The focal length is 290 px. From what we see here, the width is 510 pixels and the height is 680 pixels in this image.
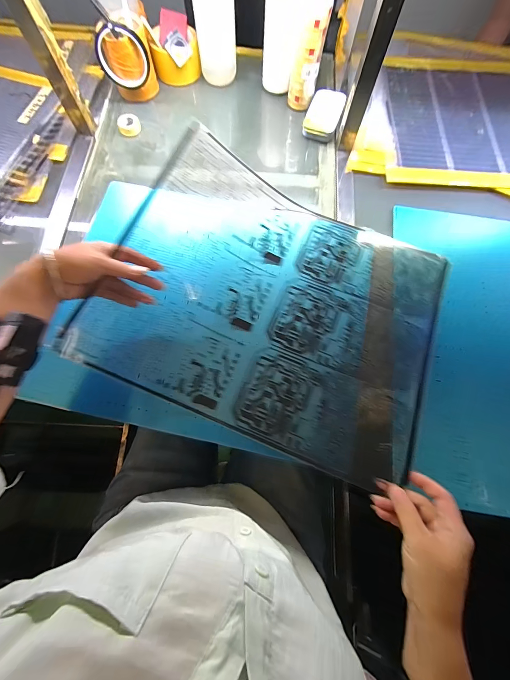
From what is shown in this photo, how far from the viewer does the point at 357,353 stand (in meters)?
0.447

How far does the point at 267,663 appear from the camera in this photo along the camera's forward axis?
0.603ft

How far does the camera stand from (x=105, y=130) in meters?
0.581

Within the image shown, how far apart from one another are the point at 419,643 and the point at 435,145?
0.757m

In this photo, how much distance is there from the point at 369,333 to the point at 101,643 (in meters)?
0.439

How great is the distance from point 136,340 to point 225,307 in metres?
0.138

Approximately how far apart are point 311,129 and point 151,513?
2.303 ft

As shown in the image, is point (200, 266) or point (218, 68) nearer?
point (200, 266)

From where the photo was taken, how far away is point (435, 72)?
642 millimetres

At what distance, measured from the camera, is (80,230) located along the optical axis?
0.501 meters

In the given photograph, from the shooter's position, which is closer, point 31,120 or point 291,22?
point 291,22

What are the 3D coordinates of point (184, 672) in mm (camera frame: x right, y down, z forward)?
(-39, 184, 164)

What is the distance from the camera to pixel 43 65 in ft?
1.543

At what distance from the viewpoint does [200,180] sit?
461 millimetres

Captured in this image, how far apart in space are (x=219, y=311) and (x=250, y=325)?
0.171ft

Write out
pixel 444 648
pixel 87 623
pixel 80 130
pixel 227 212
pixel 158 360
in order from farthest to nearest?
pixel 80 130, pixel 227 212, pixel 158 360, pixel 444 648, pixel 87 623

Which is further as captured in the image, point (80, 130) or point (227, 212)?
point (80, 130)

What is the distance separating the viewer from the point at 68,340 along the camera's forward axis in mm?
362

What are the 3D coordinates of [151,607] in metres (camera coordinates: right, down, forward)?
(-0.063, 0.162, 0.179)

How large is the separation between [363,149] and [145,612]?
0.704 metres

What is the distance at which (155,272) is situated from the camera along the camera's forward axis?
418 millimetres

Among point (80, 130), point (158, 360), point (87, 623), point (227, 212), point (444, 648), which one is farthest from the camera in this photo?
point (80, 130)

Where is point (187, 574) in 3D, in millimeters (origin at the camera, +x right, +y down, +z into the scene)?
(-47, 162, 204)
